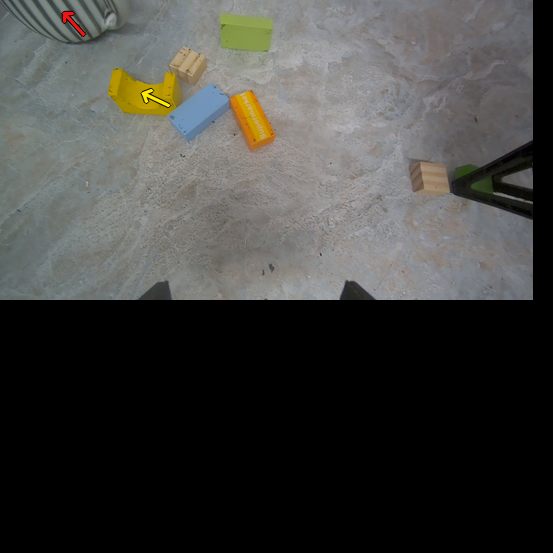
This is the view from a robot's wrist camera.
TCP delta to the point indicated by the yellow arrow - 116 millimetres left, 70 millimetres up, 162 millimetres forward
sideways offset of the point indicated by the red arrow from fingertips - 179 millimetres left
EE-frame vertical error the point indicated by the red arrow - 136 millimetres up
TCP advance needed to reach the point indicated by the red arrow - 174 millimetres
